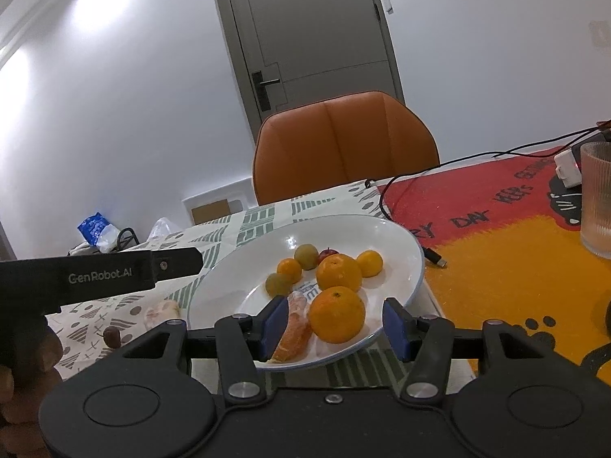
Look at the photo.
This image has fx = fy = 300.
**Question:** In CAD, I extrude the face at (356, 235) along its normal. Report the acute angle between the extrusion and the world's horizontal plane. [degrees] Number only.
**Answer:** 50

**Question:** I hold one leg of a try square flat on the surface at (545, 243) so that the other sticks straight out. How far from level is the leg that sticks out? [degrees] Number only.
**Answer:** 90

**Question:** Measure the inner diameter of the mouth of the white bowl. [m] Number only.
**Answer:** 0.188

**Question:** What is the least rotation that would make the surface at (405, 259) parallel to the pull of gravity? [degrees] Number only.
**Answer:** 45

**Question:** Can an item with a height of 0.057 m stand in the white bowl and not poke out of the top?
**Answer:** no

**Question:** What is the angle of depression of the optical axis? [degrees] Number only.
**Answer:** 24

